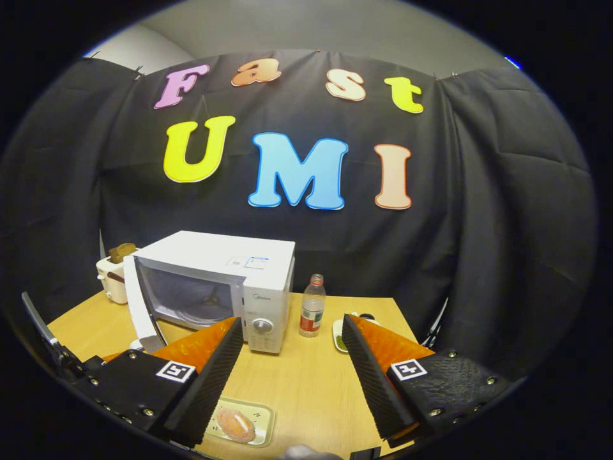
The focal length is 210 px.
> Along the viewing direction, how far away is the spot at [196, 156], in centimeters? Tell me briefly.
About 70.2 centimetres from the camera.
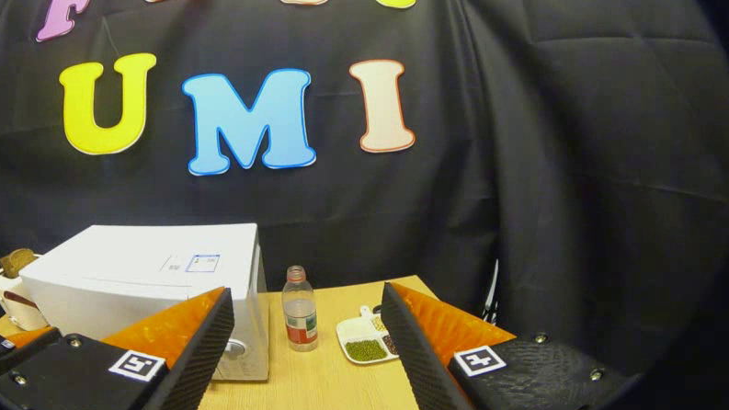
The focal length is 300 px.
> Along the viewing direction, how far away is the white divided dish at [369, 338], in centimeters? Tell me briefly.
About 52.2 centimetres from the camera.
